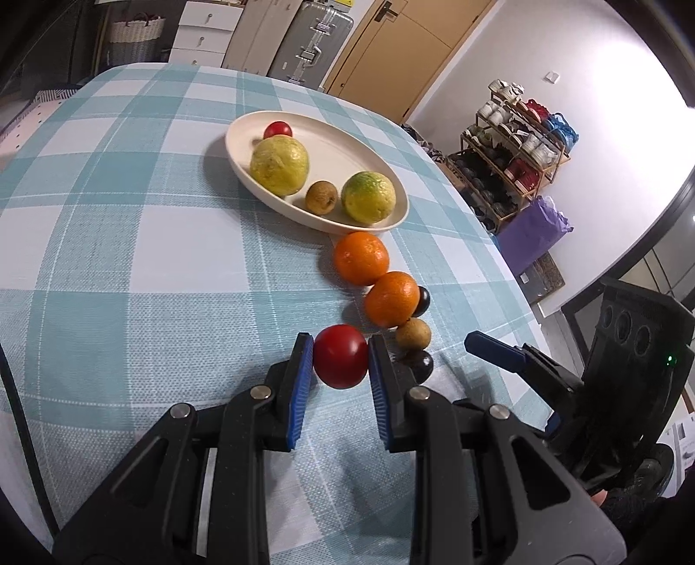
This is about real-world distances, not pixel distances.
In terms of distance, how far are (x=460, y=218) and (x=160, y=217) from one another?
0.500 m

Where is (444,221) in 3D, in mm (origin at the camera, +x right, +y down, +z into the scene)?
(181, -89, 438)

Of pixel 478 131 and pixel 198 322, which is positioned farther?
pixel 478 131

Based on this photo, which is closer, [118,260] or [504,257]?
[118,260]

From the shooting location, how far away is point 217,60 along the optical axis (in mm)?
1330

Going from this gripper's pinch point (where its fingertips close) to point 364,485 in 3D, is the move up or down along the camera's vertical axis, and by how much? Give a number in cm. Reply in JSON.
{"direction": "down", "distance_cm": 10.9}

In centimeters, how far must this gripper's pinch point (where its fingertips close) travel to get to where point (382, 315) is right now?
8.1

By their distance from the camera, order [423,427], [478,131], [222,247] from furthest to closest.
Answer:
[478,131] → [222,247] → [423,427]

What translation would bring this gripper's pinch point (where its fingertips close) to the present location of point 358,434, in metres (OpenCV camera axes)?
(0.012, 0.078, 0.030)

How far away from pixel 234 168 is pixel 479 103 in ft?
9.944

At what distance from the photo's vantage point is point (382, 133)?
58.6 centimetres

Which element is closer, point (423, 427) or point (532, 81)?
point (423, 427)

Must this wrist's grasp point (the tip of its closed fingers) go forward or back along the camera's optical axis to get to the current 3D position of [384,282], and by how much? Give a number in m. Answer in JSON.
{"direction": "forward", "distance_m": 0.078}

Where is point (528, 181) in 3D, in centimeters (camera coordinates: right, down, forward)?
(138.4, -67.0, 153.8)

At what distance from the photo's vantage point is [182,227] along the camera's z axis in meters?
0.189

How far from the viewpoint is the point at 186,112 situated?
0.933 ft

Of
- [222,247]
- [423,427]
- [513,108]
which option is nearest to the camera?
[423,427]

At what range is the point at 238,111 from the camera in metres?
0.346

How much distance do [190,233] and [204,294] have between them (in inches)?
2.25

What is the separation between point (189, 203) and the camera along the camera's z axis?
20.5 centimetres

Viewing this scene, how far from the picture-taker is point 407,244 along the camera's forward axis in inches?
13.04

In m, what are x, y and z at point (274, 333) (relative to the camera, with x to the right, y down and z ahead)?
(-0.047, 0.043, 0.179)

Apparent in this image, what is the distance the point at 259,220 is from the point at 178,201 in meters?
0.080

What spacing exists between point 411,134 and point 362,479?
10.557ft

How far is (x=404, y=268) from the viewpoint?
11.75 inches

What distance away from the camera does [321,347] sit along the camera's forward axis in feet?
0.428

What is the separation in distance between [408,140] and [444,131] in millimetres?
2509
